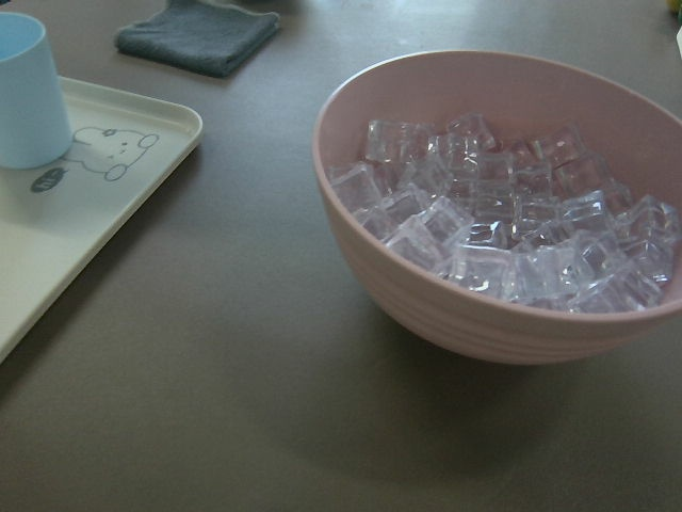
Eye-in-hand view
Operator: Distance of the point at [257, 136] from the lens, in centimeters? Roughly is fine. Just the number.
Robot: 39
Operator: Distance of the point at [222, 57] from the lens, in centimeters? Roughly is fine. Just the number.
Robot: 47
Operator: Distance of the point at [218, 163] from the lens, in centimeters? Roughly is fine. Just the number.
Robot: 37
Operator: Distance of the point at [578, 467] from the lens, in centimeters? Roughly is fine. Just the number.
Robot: 22
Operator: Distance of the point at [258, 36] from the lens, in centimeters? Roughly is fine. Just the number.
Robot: 51
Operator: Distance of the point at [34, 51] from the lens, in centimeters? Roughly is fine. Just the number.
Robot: 30
